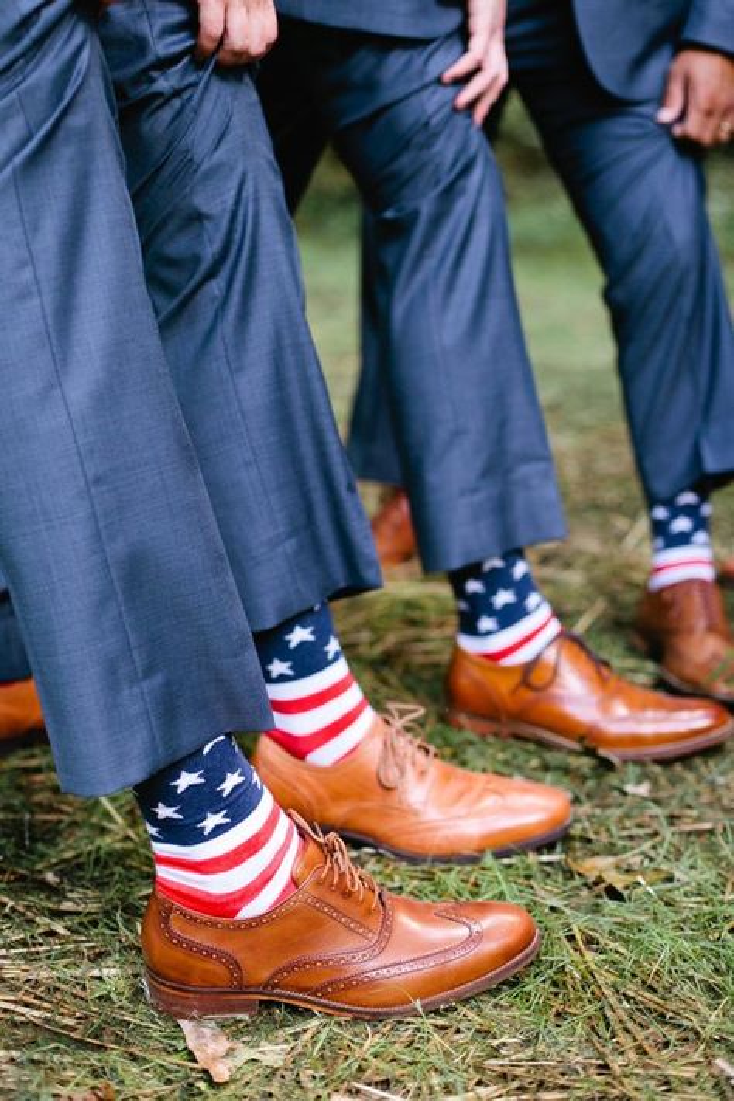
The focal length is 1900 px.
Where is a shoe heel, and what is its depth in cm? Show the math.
Pixel: (197, 1001)
Opposite edges: (146, 993), (256, 1010)
Span in the image = sqrt((256 - 146)^2 + (1010 - 993)^2) = 111 px
Actual span: about 8.3 cm
Distance = focal length * actual span / span in the image = 1900 * 8.3 / 111 = 142.1 cm
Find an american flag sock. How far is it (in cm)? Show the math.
Pixel: (219, 833)
Opposite edges: (180, 761), (259, 912)
Span in the image = sqrt((259 - 180)^2 + (912 - 761)^2) = 170 px
Actual span: about 12.6 cm
Distance = focal length * actual span / span in the image = 1900 * 12.6 / 170 = 140.8 cm
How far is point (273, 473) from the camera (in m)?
1.54
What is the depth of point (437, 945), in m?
1.44
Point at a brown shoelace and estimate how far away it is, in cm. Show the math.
Pixel: (339, 864)
Opposite edges: (293, 812), (375, 908)
Span in the image = sqrt((375 - 293)^2 + (908 - 812)^2) = 126 px
Actual span: about 9.6 cm
Distance = focal length * actual span / span in the image = 1900 * 9.6 / 126 = 144.8 cm
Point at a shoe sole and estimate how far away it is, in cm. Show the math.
Pixel: (250, 1001)
Opposite edges: (150, 1004), (535, 957)
Span in the image = sqrt((535 - 150)^2 + (1004 - 957)^2) = 388 px
Actual span: about 28.8 cm
Distance = focal length * actual span / span in the image = 1900 * 28.8 / 388 = 141.0 cm
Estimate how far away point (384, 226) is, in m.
1.80
